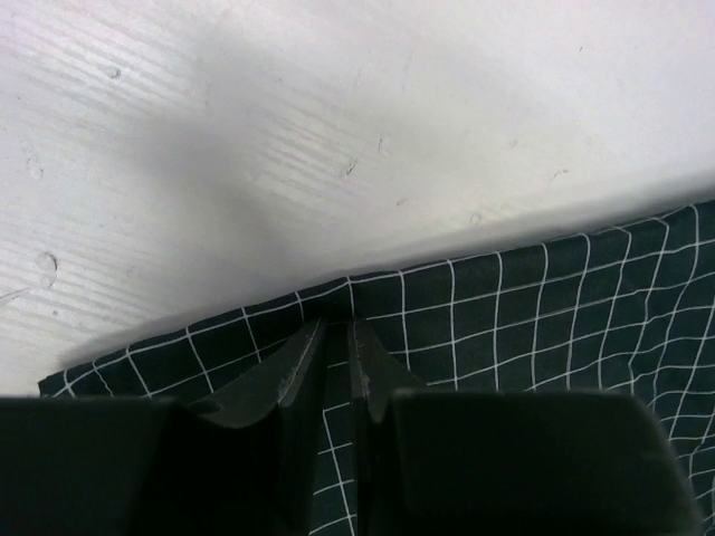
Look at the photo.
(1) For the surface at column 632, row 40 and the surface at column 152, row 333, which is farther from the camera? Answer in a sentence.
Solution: Checking the surface at column 632, row 40 against the surface at column 152, row 333, the farther from the camera turns out to be the surface at column 632, row 40.
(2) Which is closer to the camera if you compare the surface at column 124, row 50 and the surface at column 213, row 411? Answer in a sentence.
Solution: In the depth comparison of the surface at column 124, row 50 and the surface at column 213, row 411, the closer one is the surface at column 213, row 411.
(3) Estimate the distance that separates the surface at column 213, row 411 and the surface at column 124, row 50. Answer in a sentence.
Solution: Going straight from the surface at column 213, row 411 to the surface at column 124, row 50 covers 9.8 cm.
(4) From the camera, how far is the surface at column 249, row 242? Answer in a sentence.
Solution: The surface at column 249, row 242 sits 13.4 cm from the camera.
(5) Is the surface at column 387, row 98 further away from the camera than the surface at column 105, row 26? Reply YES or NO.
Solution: YES
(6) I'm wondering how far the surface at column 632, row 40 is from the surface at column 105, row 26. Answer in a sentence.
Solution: Measured point to point, the surface at column 105, row 26 and the surface at column 632, row 40 are 17.1 cm apart.
